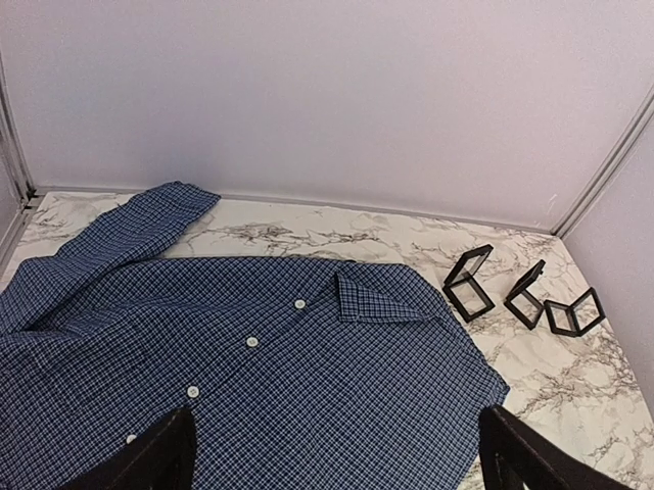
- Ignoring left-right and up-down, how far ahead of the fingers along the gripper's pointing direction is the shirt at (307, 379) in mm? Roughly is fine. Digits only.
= 209
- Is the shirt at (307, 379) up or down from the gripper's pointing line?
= down
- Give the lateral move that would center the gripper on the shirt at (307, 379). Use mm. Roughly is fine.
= left 31
